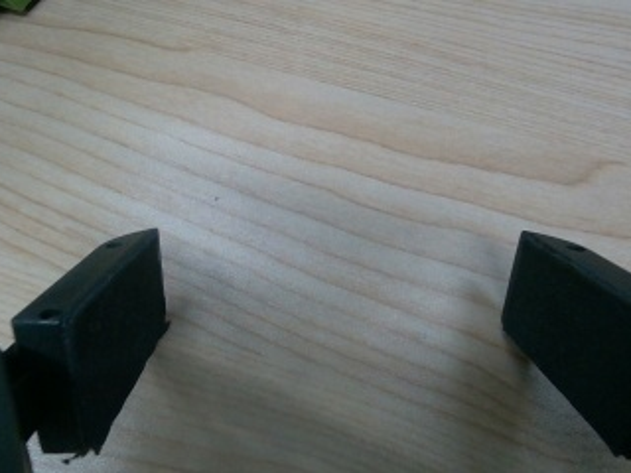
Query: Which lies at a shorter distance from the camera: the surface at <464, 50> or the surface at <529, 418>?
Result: the surface at <529, 418>
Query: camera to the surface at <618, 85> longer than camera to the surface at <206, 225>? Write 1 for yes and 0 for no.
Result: 1
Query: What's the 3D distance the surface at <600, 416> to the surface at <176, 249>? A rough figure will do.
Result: 92 mm
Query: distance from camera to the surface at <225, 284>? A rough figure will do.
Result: 104 mm
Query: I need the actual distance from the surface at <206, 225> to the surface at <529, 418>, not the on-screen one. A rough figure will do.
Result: 87 mm
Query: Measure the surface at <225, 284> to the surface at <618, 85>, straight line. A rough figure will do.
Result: 137 mm
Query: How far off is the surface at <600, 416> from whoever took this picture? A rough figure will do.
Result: 70 mm
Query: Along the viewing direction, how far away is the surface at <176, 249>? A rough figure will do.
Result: 107 mm
